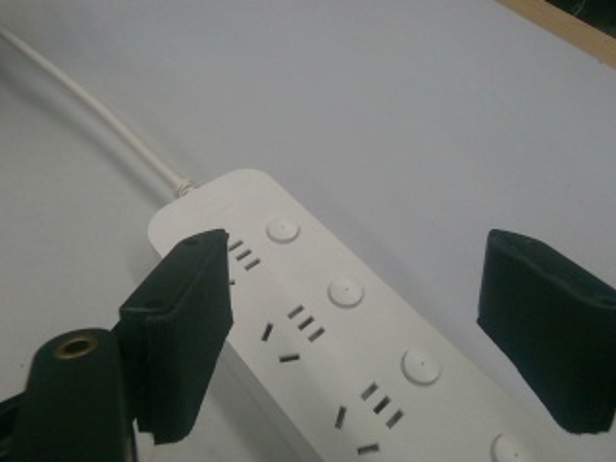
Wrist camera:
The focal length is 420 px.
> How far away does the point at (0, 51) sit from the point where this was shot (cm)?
31.2 cm
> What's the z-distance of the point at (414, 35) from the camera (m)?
0.363 m
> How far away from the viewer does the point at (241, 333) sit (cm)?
16.2 cm
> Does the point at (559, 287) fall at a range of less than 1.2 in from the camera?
no
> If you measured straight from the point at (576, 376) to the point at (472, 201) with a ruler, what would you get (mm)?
195 mm
